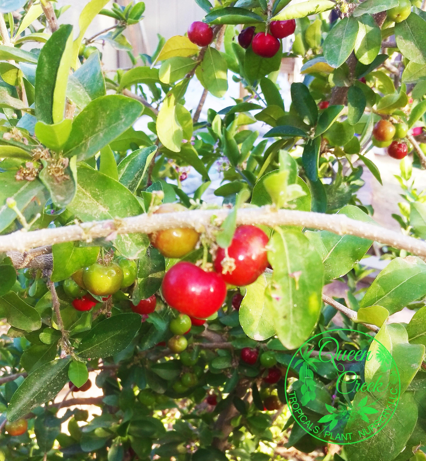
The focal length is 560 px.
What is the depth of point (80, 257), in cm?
24.5
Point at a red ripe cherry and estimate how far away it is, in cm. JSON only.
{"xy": [193, 290], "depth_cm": 19.0}
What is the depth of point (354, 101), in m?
0.359
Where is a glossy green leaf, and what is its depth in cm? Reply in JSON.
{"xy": [294, 286], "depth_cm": 18.6}
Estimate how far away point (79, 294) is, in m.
0.297
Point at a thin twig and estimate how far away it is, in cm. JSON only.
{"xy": [347, 312], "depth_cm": 25.2}
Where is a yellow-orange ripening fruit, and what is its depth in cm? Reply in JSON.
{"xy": [173, 236], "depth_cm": 19.8}
